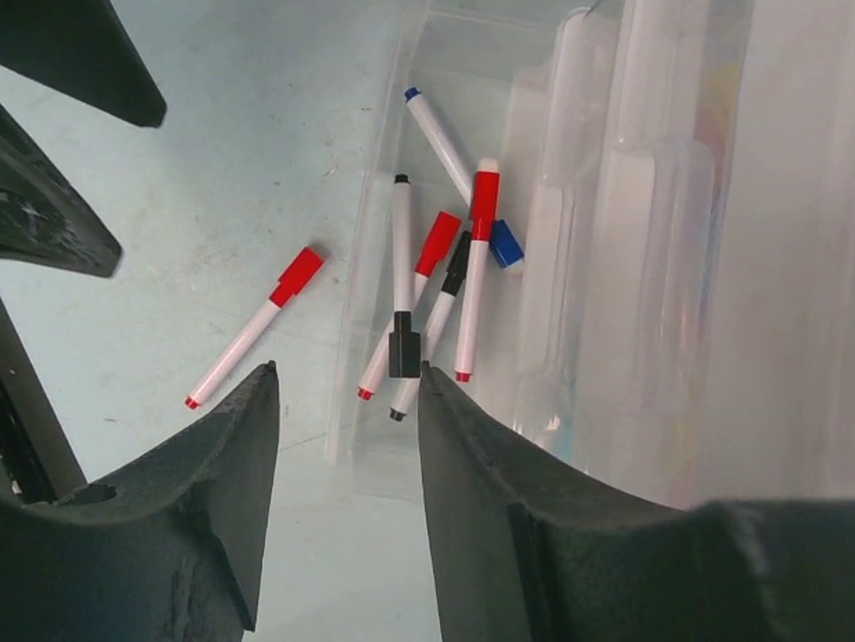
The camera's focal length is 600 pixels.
Suppose the blue marker at (x=503, y=245) stays put and the red marker at (x=294, y=280) is blown toward it. Would the red marker at (x=294, y=280) drift to the right in the photo?
=> yes
To push the red marker at (x=294, y=280) away from the red-capped marker at (x=437, y=245), which side of the red marker at (x=294, y=280) does my hand go on, left or right, from the camera's view?
=> right
